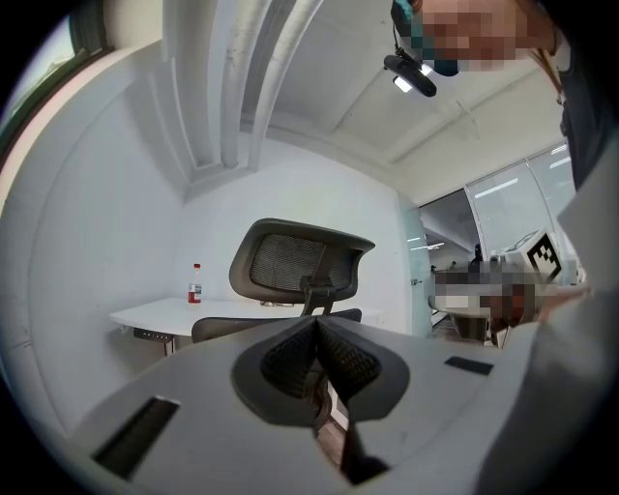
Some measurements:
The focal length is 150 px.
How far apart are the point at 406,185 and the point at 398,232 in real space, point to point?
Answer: approximately 138.1 cm
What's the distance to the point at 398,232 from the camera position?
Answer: approximately 189.7 cm
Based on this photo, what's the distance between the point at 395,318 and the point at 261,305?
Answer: approximately 151.0 cm
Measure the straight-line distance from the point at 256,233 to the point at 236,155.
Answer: approximately 120.0 cm
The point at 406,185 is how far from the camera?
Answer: approximately 251.2 cm
